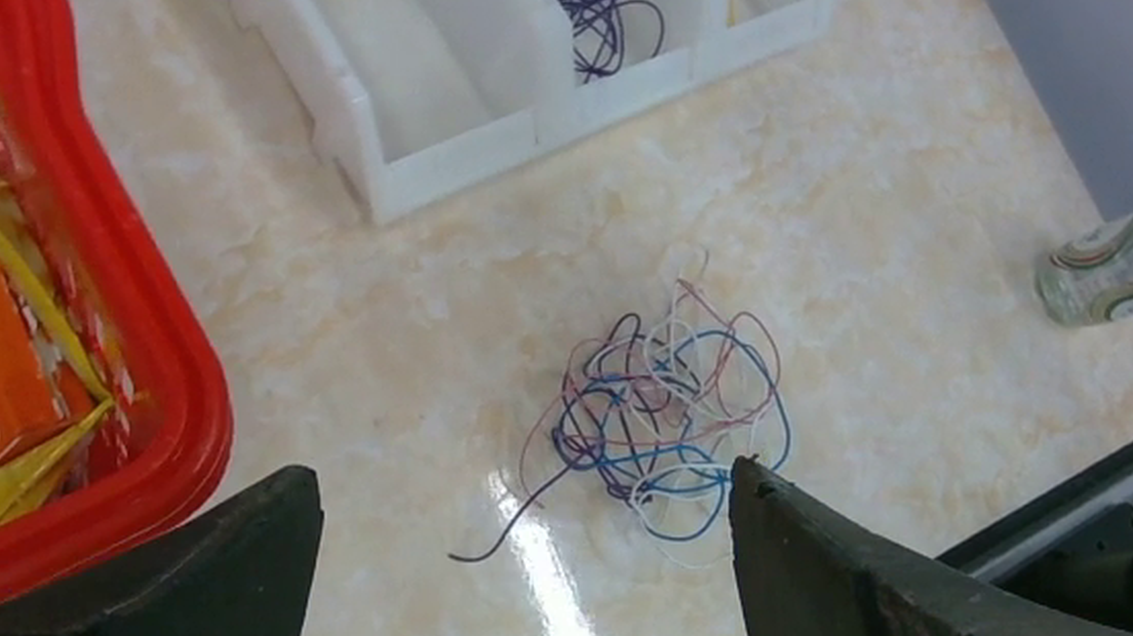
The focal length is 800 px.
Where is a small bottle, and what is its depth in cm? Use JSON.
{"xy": [1105, 277], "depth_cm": 54.1}
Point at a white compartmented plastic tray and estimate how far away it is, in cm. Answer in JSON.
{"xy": [419, 35], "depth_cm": 47.4}
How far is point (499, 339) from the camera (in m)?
0.442
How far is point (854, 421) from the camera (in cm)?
50.6
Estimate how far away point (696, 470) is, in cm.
45.9
